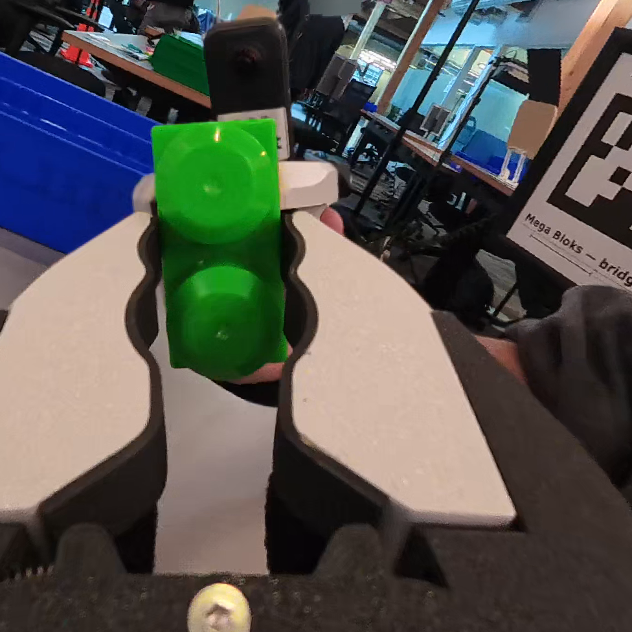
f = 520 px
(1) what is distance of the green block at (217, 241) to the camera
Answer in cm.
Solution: 11.3 cm.
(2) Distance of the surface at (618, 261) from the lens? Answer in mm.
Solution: 677 mm.
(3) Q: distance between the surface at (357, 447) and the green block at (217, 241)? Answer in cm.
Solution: 5.9 cm.
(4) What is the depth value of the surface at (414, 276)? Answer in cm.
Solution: 357.1 cm.
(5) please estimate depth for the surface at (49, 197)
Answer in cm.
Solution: 39.7 cm.
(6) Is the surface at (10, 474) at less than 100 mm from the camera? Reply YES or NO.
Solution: YES.
